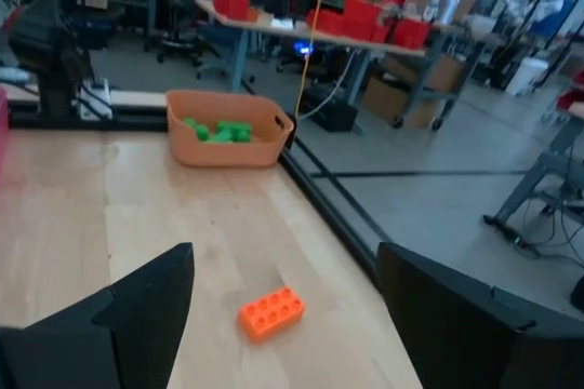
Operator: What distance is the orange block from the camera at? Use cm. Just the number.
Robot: 33.8
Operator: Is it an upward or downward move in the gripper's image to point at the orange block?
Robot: down
